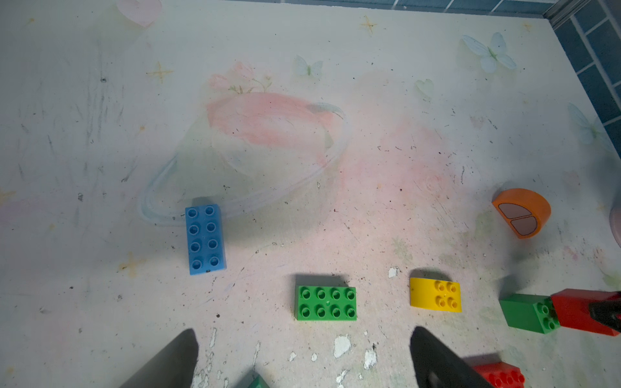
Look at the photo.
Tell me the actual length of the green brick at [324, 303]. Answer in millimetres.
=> I'd say 62 mm.
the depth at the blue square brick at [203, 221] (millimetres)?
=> Looks like 220 mm.
